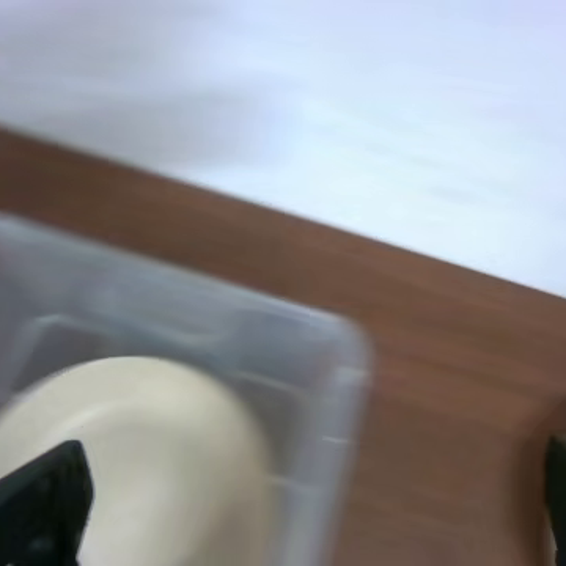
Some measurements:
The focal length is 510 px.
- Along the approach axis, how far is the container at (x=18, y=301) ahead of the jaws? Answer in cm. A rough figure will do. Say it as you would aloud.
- twenty-eight centimetres
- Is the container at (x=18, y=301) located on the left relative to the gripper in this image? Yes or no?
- yes
